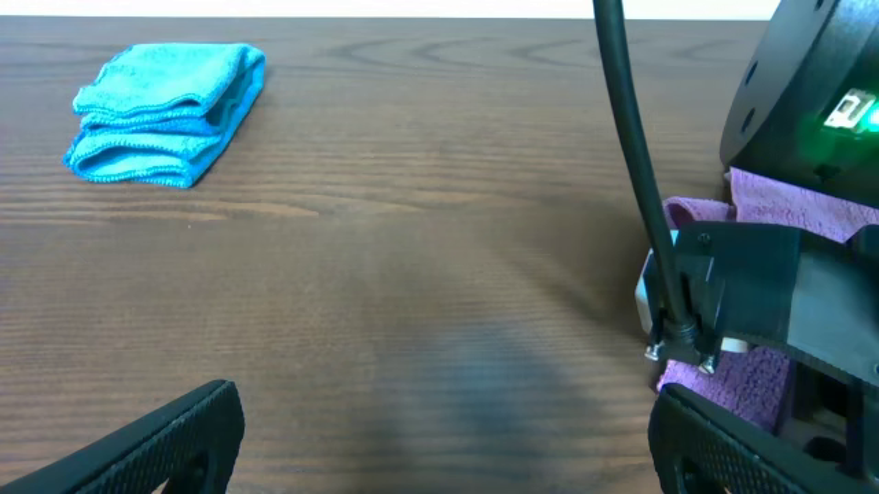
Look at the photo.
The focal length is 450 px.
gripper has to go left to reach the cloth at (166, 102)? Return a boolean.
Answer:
true
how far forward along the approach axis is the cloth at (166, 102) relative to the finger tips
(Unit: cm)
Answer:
24.9 centimetres
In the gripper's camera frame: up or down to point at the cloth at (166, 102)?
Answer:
up
